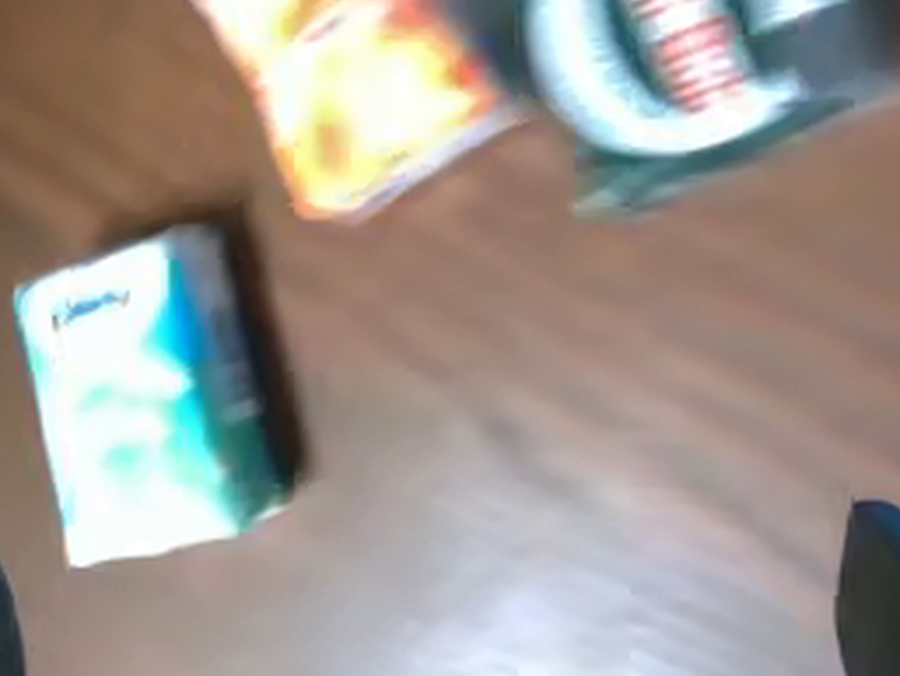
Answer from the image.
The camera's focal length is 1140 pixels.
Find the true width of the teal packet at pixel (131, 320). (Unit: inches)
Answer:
2.2 inches
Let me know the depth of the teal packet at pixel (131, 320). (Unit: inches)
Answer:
11.0 inches
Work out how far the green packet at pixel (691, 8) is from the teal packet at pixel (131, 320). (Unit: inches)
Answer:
5.9 inches
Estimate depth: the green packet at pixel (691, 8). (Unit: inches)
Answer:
8.9 inches
